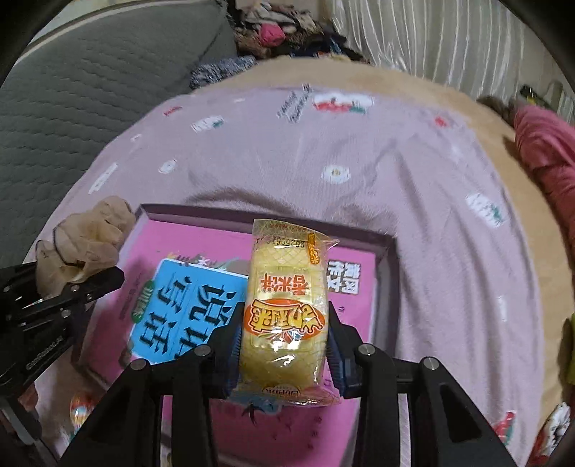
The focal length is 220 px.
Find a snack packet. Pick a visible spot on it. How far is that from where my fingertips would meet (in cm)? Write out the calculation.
Where the fingertips would meet: pixel (287, 312), depth ≈ 12.9 cm
Snack packet: pixel (284, 336), depth ≈ 9.1 cm
Forward = object depth − fingertip depth = 9.1 − 12.9 = -3.8 cm
Right of the fingertips ≈ -0.2 cm
Down from the fingertips ≈ 0.0 cm
Total distance = √(forward² + right² + down²) = √((-3.8)² + (-0.2)² + 0.0²) = 3.8 cm
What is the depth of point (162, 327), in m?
0.19
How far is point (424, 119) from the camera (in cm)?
36.6
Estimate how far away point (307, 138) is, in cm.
31.9
